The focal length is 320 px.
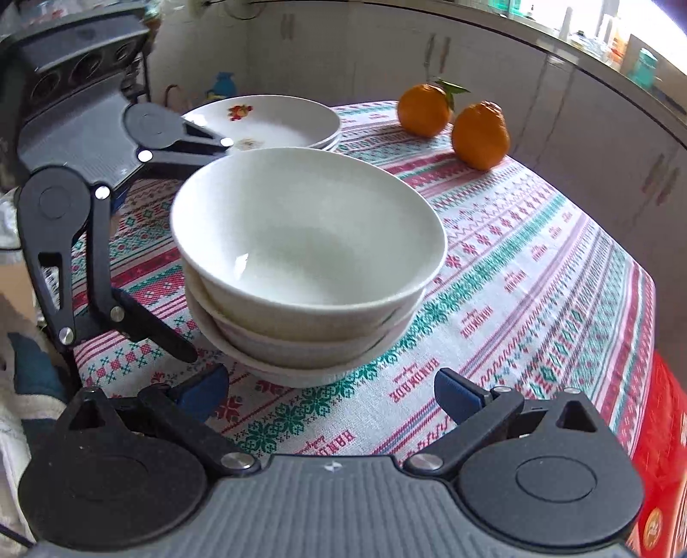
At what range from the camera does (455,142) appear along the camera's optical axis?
36.7 centimetres

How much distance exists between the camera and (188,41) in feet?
3.927

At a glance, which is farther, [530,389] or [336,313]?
[530,389]

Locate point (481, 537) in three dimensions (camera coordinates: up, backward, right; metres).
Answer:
(-0.037, -0.034, 0.023)

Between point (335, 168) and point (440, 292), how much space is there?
0.412 feet

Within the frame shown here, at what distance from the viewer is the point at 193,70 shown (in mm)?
1346

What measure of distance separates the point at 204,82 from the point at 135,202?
172.9 cm

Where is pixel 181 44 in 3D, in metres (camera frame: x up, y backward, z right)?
(1.349, -1.181, -0.815)

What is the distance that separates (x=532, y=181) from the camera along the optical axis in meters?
0.388

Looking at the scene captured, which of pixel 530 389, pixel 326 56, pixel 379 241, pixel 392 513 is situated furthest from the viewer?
pixel 326 56

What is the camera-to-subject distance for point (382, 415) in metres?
0.165

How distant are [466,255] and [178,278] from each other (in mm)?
230

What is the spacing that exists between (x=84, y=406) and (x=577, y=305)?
1.131 feet

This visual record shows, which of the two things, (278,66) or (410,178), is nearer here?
(410,178)

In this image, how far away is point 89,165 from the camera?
120mm

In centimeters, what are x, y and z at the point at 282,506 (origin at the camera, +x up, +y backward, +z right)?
(-3.4, -4.3, -0.8)

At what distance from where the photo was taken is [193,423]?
0.239 ft

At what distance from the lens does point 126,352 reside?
0.164m

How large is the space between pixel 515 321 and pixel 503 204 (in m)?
0.177

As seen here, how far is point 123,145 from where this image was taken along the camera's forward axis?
139mm

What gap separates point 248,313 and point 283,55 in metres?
1.779

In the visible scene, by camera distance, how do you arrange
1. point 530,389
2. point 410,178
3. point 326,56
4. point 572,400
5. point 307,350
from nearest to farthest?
1. point 572,400
2. point 307,350
3. point 530,389
4. point 410,178
5. point 326,56

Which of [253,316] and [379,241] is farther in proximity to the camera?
[379,241]
